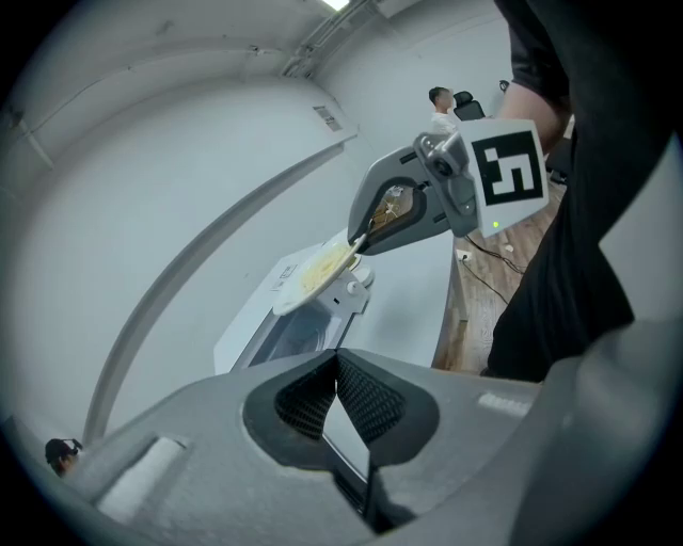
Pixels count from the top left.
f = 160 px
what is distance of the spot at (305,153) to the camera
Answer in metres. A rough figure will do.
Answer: 1.8 metres.
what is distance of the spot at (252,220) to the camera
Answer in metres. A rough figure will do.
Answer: 1.4 metres.
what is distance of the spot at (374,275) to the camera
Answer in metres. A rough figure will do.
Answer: 0.6 metres.
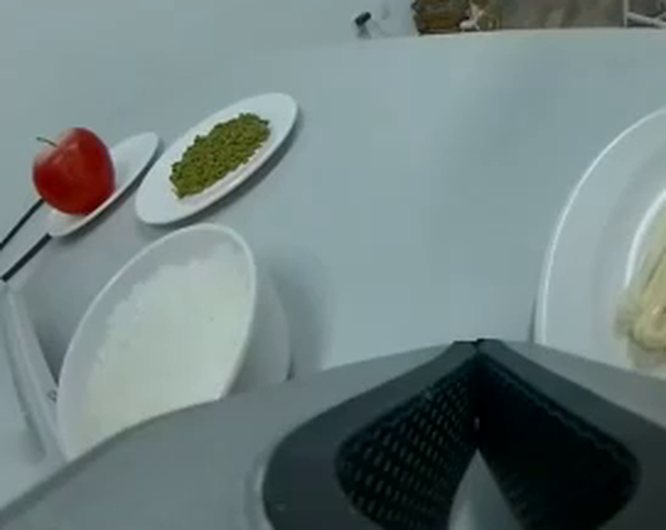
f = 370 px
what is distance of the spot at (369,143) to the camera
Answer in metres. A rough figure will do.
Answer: 0.2 metres.
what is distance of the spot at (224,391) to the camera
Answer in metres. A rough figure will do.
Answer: 0.1 metres.
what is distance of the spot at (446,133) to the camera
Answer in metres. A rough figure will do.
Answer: 0.2 metres.
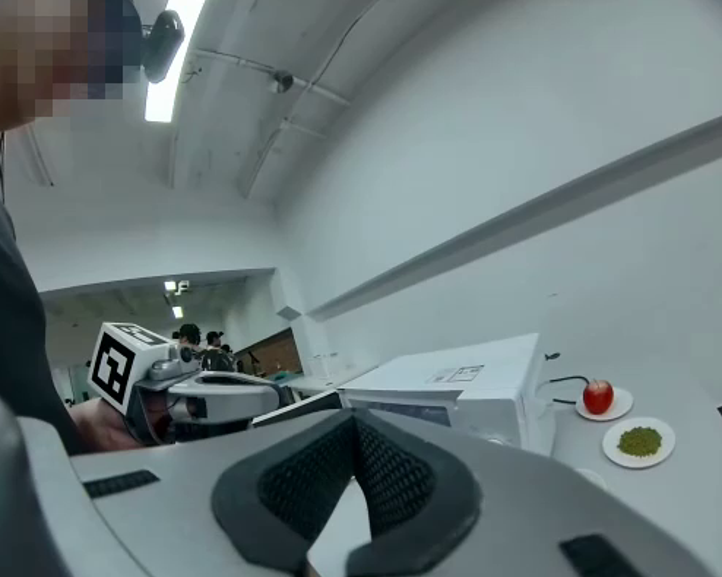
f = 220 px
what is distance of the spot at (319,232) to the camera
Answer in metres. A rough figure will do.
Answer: 2.3 metres.
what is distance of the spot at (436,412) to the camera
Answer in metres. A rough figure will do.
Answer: 0.3 metres.
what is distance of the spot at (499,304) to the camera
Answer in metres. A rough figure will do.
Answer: 1.2 metres.
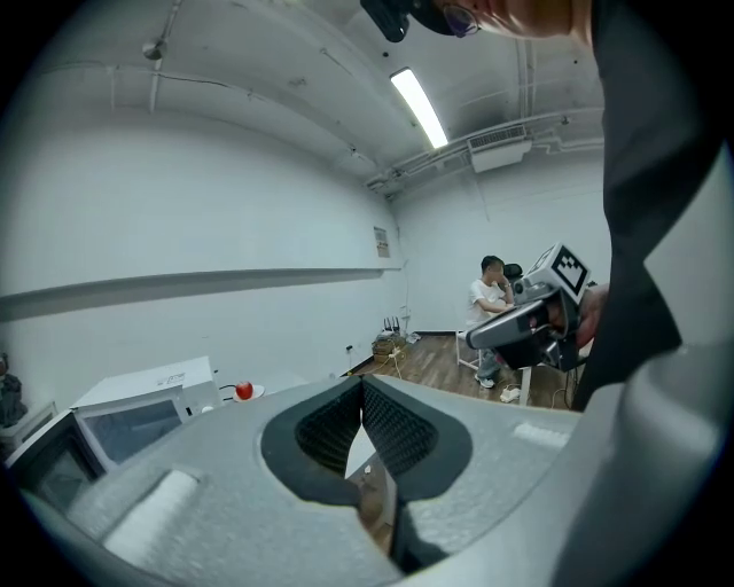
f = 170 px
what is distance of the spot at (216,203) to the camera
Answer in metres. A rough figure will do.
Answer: 1.1 metres.
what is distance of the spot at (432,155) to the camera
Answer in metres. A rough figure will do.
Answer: 2.4 metres.
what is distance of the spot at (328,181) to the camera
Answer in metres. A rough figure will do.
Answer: 2.2 metres.
